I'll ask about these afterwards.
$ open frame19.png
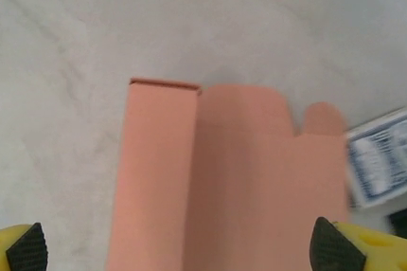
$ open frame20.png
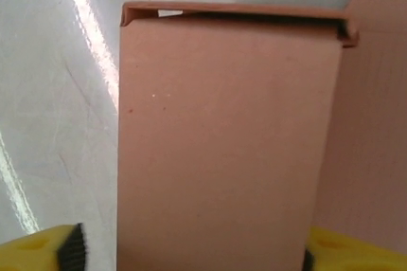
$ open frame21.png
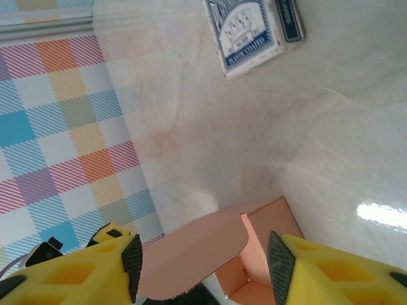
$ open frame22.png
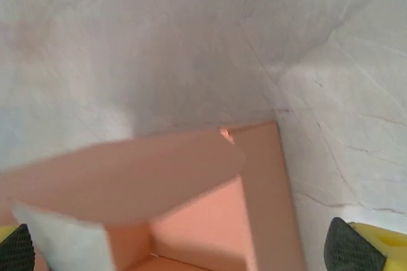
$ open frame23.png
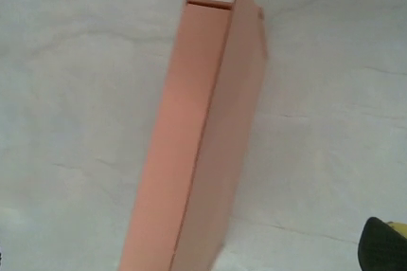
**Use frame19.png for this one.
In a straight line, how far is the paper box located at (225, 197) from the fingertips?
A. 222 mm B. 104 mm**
A

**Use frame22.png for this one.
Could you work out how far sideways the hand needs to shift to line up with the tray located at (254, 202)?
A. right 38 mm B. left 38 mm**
A

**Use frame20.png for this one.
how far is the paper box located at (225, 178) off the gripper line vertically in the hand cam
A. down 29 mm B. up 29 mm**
B

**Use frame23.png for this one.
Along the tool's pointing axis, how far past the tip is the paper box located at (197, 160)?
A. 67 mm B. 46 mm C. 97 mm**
A

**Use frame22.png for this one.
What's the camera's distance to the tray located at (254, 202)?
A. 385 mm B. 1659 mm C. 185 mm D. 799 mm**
C

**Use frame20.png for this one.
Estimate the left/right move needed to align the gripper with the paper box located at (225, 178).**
right 8 mm

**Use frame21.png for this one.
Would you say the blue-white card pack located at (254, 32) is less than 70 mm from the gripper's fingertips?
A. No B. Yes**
A

